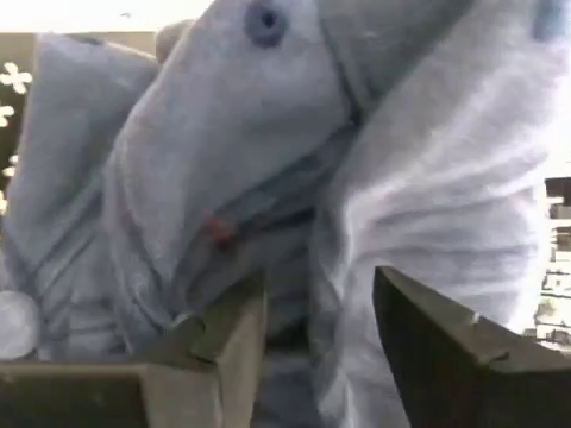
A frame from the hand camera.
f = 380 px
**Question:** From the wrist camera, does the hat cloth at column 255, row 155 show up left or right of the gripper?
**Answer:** left

